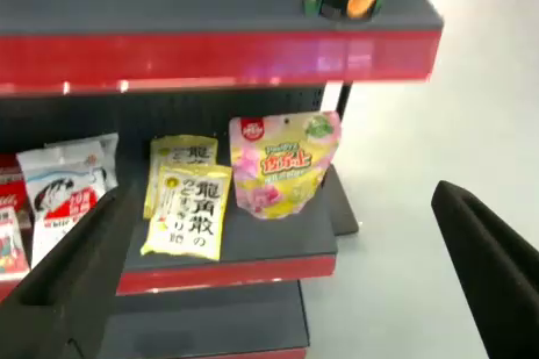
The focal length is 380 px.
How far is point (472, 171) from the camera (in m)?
1.509
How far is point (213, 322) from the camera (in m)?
1.007
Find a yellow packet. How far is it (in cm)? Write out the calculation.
Position in the image: (188, 213)
Endpoints: (156, 205), (223, 216)
Apparent span = √((223 - 156)² + (216 - 205)²) = 68 px
Real span ≈ 11.8 cm
Distance = focal length · real span / apparent span = 380 · 11.8 / 68 = 65.9 cm
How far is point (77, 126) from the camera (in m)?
0.731
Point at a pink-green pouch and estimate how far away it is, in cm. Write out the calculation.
Position in the image: (284, 162)
Endpoints: (232, 170), (331, 162)
Apparent span = √((331 - 232)² + (170 - 162)²) = 99 px
Real span ≈ 16.2 cm
Distance = focal length · real span / apparent span = 380 · 16.2 / 99 = 62.2 cm
